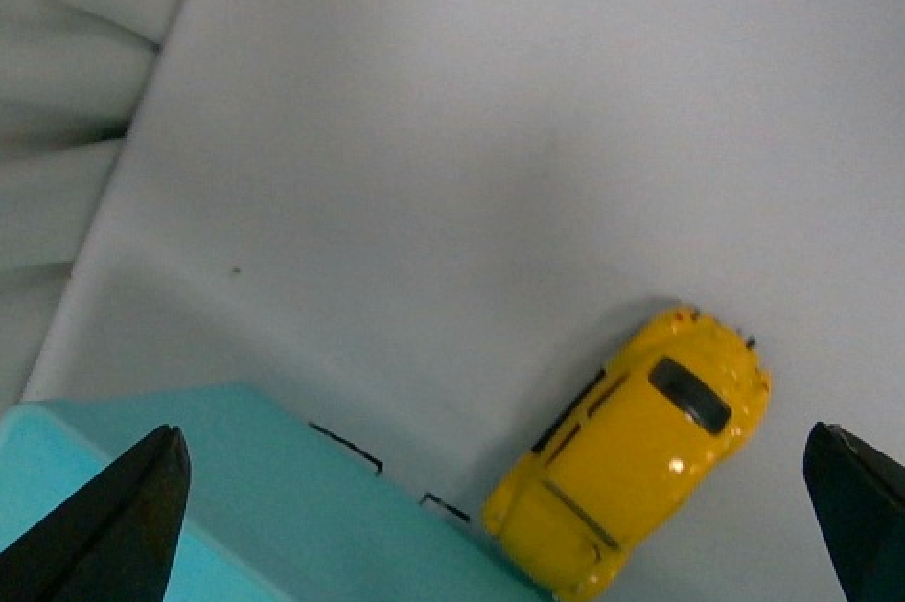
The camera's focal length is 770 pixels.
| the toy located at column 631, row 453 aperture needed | 0.043 metres |
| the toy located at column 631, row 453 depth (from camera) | 0.225 metres |
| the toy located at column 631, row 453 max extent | 0.103 metres |
